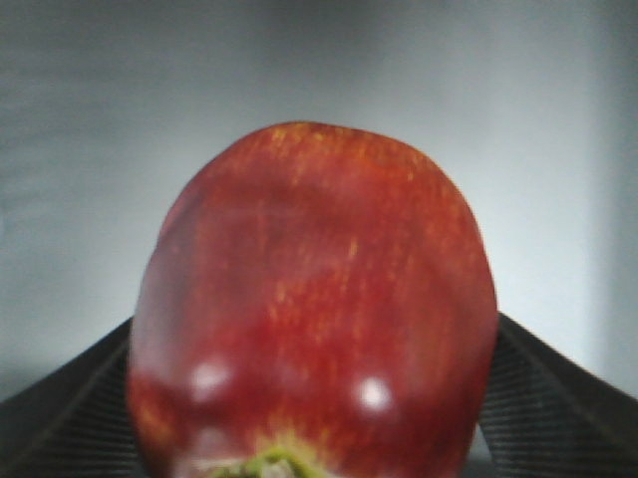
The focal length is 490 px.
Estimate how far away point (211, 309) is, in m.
0.08
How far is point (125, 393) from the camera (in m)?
0.09
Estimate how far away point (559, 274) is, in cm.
28.2
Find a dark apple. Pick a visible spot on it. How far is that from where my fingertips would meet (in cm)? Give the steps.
Where the fingertips would meet: pixel (322, 345), depth ≈ 12.0 cm
Dark apple: pixel (313, 338), depth ≈ 7.4 cm
Ahead = object depth - fingertip depth = 7.4 - 12.0 = -4.6 cm
Right of the fingertips ≈ -0.1 cm
Down from the fingertips ≈ -1.3 cm
Distance = sqrt(ahead^2 + right^2 + down^2) = sqrt((-4.6)^2 + (-0.1)^2 + (-1.3)^2) = 4.8 cm
